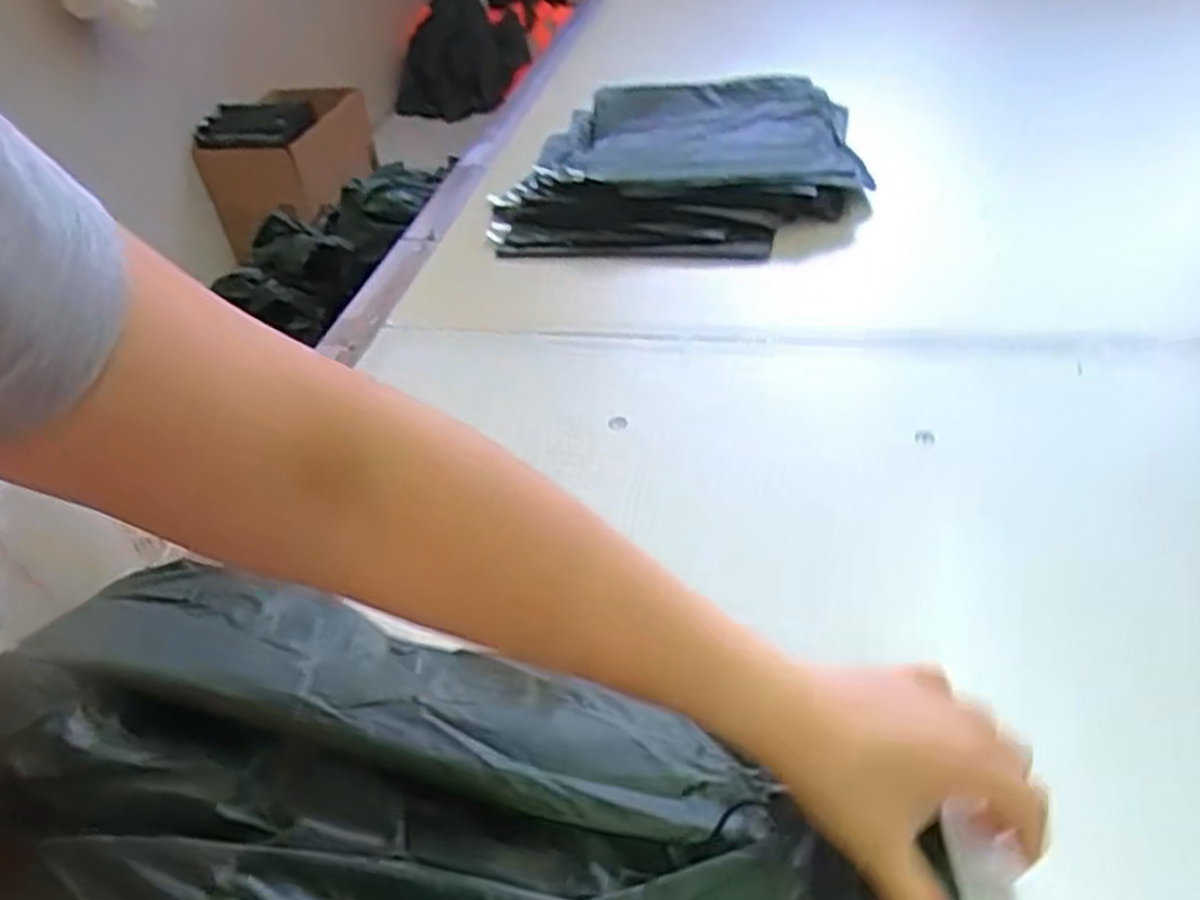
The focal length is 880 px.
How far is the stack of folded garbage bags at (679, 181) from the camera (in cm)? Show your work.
Edge pixels: (491, 195), (864, 195)
Actual size ≈ 41.7 cm
Size in the image = 864 − 491 = 373 px
Depth = focal length × actual size ÷ size in the image = 880 × 41.7 ÷ 373 = 98.4 cm
